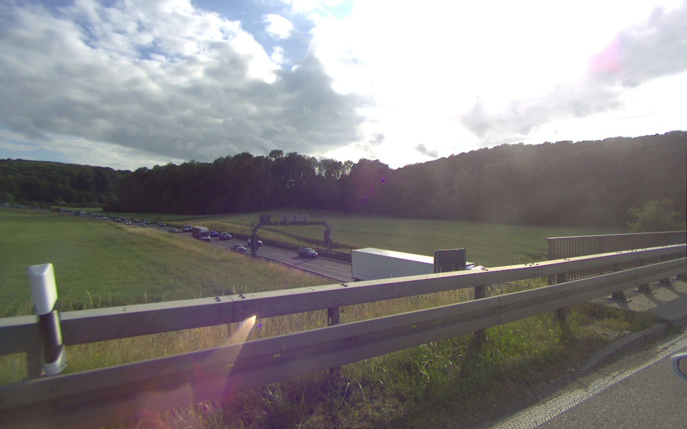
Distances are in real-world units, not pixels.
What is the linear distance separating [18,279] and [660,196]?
2388 inches

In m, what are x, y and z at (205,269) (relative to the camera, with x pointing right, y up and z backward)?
(-13.90, -5.01, -34.86)

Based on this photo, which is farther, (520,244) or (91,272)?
(520,244)

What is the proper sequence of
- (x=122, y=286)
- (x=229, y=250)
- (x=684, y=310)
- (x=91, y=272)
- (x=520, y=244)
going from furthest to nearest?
(x=520, y=244) > (x=229, y=250) > (x=91, y=272) > (x=122, y=286) > (x=684, y=310)

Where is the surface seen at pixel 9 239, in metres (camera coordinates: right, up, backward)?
(-55.37, -3.57, -57.92)

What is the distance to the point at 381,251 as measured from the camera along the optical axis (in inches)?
1351

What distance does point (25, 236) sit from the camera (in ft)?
202

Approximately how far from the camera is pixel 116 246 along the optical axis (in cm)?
5277

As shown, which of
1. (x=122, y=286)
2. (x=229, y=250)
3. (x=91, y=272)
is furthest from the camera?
(x=229, y=250)

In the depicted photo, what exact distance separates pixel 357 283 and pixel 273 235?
168 ft

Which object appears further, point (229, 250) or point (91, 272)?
point (229, 250)

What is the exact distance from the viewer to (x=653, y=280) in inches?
291

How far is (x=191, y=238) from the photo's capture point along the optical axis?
66.2 meters

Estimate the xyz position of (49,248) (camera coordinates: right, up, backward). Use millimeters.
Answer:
(-40416, -4157, -47967)

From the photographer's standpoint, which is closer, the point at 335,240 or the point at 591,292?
the point at 591,292

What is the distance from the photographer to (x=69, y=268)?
113 feet

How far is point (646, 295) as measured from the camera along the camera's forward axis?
5.98m

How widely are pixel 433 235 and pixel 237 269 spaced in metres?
48.8

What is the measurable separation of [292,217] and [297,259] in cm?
679

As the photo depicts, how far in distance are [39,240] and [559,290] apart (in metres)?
75.1

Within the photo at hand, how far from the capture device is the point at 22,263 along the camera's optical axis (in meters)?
35.5

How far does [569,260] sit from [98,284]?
3177cm

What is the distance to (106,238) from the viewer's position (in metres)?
62.1
